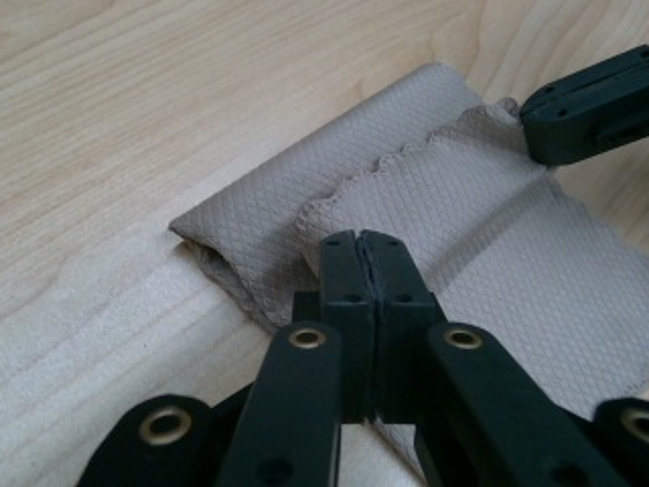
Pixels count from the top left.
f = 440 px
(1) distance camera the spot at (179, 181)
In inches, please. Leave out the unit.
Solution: 6
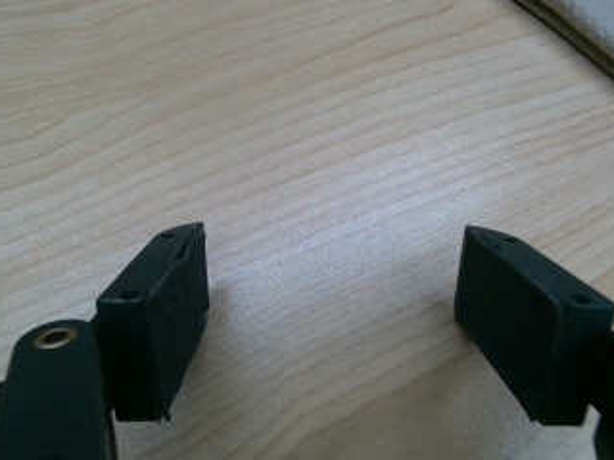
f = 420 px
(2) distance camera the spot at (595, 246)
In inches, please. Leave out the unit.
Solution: 5
